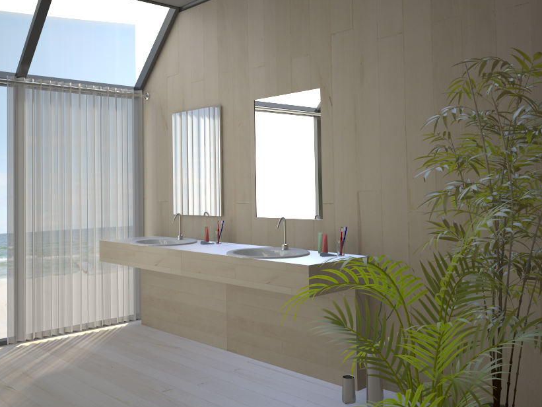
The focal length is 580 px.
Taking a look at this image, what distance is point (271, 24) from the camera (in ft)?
13.5

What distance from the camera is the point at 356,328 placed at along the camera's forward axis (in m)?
3.50

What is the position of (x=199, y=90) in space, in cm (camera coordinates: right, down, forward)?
(-59, -93, 476)

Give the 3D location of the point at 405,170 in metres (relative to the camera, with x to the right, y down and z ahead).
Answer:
(0.77, -0.19, 3.36)

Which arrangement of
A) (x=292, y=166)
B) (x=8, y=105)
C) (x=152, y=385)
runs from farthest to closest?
(x=8, y=105) → (x=292, y=166) → (x=152, y=385)

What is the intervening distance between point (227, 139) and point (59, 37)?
11636 millimetres

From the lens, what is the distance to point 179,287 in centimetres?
481

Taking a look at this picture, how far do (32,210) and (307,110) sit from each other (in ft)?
7.76

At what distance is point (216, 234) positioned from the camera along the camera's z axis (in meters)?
4.47

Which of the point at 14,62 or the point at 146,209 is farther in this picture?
the point at 14,62

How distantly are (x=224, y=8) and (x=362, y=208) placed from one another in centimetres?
203

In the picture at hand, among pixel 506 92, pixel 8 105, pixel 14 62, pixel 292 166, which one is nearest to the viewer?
pixel 506 92

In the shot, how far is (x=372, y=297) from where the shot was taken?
3568 mm

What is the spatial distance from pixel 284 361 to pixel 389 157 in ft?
5.02

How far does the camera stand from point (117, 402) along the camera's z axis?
338 centimetres

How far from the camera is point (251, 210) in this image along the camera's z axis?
435cm

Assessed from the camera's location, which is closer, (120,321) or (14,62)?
(120,321)

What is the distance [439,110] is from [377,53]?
55cm

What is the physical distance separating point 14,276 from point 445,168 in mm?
3325

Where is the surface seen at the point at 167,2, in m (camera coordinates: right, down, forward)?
(-0.87, -1.68, 4.79)

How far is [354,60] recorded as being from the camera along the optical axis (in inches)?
142

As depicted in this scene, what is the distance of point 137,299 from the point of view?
5.34 metres

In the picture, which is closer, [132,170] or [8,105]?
[8,105]
